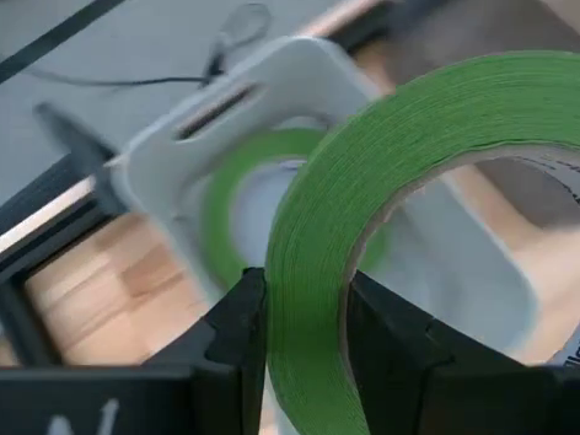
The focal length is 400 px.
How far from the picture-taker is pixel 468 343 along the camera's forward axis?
0.068 metres

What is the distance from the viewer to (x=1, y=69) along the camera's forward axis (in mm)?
1286

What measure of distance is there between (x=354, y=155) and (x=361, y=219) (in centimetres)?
1.5

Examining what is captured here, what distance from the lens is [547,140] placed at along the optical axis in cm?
9.2

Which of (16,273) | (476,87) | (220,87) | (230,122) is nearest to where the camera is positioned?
(476,87)

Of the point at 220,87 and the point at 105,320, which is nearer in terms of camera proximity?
the point at 220,87

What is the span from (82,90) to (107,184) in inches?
47.36

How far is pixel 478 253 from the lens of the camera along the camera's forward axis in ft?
0.698

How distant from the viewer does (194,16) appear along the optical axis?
50.55 inches

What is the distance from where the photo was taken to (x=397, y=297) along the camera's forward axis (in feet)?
0.286

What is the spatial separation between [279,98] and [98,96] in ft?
3.954

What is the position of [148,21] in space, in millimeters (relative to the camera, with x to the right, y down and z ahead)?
(-469, -647, 1290)

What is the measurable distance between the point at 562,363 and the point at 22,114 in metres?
1.525

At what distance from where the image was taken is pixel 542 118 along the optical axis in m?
0.091

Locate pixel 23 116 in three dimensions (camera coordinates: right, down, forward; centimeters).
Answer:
(-86.8, -33.1, 124.9)

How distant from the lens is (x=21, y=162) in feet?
4.001

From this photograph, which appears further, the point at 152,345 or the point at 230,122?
the point at 152,345

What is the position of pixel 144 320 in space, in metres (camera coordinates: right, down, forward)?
(-0.103, 0.072, 0.274)

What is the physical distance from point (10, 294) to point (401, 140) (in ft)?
0.944

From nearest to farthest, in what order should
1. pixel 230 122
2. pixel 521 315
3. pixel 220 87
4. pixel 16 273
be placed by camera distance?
pixel 521 315 < pixel 220 87 < pixel 230 122 < pixel 16 273

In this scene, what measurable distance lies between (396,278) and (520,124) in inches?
7.46

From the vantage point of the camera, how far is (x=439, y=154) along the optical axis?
0.304ft

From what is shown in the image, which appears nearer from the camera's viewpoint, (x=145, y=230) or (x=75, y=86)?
(x=145, y=230)
